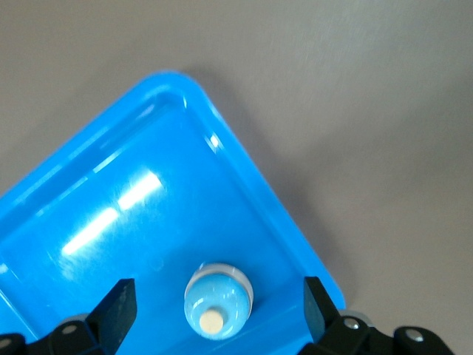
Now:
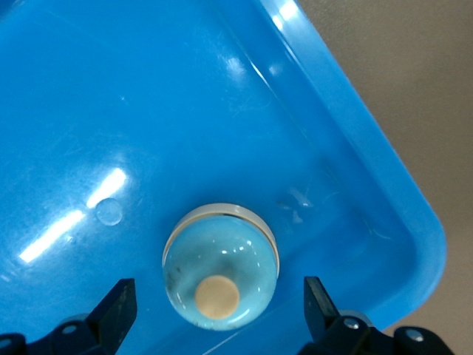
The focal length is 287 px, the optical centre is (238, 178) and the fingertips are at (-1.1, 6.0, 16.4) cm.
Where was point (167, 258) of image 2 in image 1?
[187, 295]
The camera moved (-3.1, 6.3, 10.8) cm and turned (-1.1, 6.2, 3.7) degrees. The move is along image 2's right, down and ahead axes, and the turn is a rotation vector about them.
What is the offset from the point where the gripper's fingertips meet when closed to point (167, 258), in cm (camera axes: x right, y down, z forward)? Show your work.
Same point in image 1: (187, 295)
Lens distortion: small
Corrected for the turn = (187, 295) rotated by (1.1, -6.2, -3.7) degrees = (162, 295)
Shift in y = 295 - 258 = 37 px
Pixels from centre = 295 - 178 = 117 px
Depth = (focal length × move down - pixels from centre × move ahead) / shift = (287 × 6.3 - 117 × 10.8) / 37 = (1808.1 - 1263.6) / 37 = 544.5 / 37 = 14.7 cm
Right of the camera = (x - centre x) × depth / focal length = (167 - 238) × 14.7 / 287 = -3.6 cm
Down from the camera = (y - centre y) × depth / focal length = (258 - 178) × 14.7 / 287 = 4.1 cm
From the fingertips = (right, down, depth) - fingertips = (-3.6, 4.1, 14.7) - (-1.1, 6.0, 16.4) = (-2.5, -1.9, -1.7) cm
Between the fingers? no
